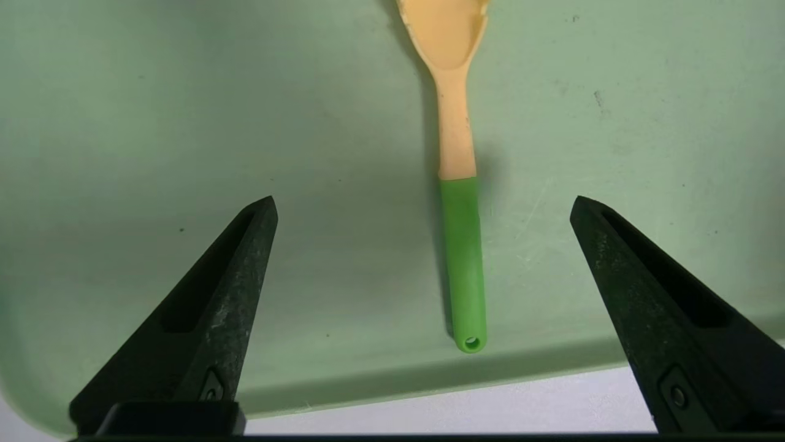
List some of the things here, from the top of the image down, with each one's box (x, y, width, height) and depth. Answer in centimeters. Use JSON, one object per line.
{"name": "green tray", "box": [0, 0, 785, 434], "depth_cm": 16.5}
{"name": "green handled spoon", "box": [398, 0, 91, 353], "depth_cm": 14.9}

